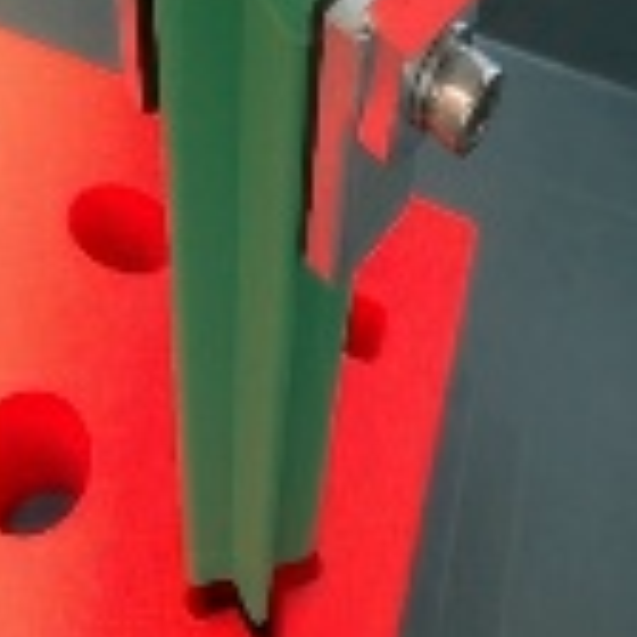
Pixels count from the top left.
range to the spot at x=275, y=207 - 14.2 cm.
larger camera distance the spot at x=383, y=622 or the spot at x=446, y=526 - The spot at x=446, y=526.
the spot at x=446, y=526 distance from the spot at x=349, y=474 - 6.6 cm.
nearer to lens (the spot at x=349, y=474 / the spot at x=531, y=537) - The spot at x=349, y=474.
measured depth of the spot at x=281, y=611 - 24.1 cm.
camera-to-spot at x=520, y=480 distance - 32.6 cm.
